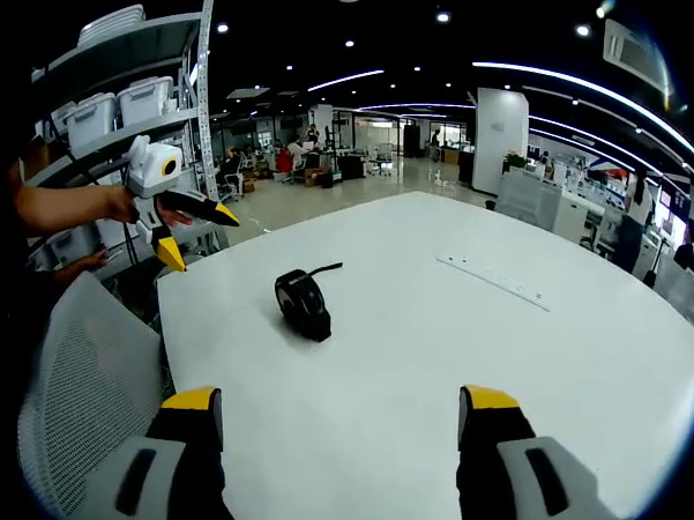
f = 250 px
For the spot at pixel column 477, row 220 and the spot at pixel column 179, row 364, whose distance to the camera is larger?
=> the spot at pixel column 477, row 220
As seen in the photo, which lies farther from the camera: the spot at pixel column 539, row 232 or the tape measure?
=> the spot at pixel column 539, row 232
